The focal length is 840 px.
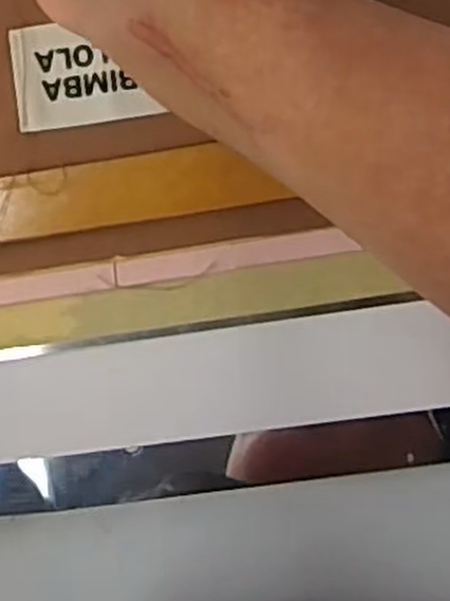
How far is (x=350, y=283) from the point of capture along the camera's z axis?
0.316 meters

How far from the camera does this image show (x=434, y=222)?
0.810 feet

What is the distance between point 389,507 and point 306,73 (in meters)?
0.183

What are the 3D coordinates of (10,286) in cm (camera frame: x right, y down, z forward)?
(-8.4, -0.6, 32.9)

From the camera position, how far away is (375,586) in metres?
0.342

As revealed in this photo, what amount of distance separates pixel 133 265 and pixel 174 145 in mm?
48

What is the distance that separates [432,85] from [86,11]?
10.9 centimetres

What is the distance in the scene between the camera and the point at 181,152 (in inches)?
12.44

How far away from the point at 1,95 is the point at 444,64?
0.174m

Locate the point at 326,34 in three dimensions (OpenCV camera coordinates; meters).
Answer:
(0.030, -0.077, 0.239)

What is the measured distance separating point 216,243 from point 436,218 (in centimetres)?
9.9

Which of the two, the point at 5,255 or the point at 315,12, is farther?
the point at 5,255

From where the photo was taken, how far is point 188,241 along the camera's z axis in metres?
0.322

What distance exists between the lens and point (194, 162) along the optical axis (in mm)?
316

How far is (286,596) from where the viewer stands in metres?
0.343

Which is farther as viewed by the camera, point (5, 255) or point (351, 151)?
point (5, 255)

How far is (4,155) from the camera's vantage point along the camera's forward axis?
32.4 cm

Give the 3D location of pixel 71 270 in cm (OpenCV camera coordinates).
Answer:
(-6.0, -1.2, 32.7)

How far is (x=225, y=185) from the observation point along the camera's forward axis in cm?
31.6
